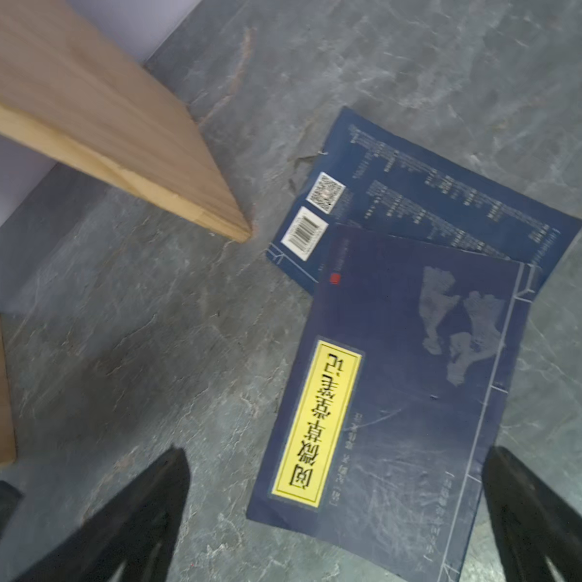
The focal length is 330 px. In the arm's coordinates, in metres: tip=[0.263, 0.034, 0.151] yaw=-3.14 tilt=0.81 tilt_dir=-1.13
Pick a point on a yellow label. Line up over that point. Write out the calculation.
Yellow label: at (305, 463)
Spot straight below the gripper: (411, 414)
Error right in the image: about -0.066 m
Error up in the image: about -0.029 m
Image right, in the arm's axes = (cos(yaw), sin(yaw)) = (cos(-3.14), sin(-3.14)) = (-1.000, -0.002)
Image up, in the arm's axes = (-sin(yaw), cos(yaw)) = (0.002, -1.000)
Move = error right * image right + error up * image up = -0.066 * (-1.000, -0.002) + (-0.029) * (0.002, -1.000) = (0.066, 0.029) m
Target = tip + move = (0.263, 0.034) + (0.066, 0.029) = (0.329, 0.063) m
Length of the move = sqrt(0.066^2 + 0.029^2) = 0.072 m
Lined up before the move (within 0.02 m)? 0.072 >= 0.02, so no
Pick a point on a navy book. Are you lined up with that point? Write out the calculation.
Navy book: at (392, 405)
Spot straight below the gripper: (411, 414)
Error right in the image: about -0.011 m
Error up in the image: about 0.004 m
Image right, in the arm's axes = (cos(yaw), sin(yaw)) = (cos(-3.14), sin(-3.14)) = (-1.000, -0.002)
Image up, in the arm's axes = (-sin(yaw), cos(yaw)) = (0.002, -1.000)
Move = error right * image right + error up * image up = -0.011 * (-1.000, -0.002) + 0.004 * (0.002, -1.000) = (0.011, -0.004) m
Target = tip + move = (0.263, 0.034) + (0.011, -0.004) = (0.274, 0.030) m
Length of the move = sqrt(0.011^2 + (-0.004)^2) = 0.012 m
Lined up (within 0.02 m)? 0.012 < 0.02, so yes
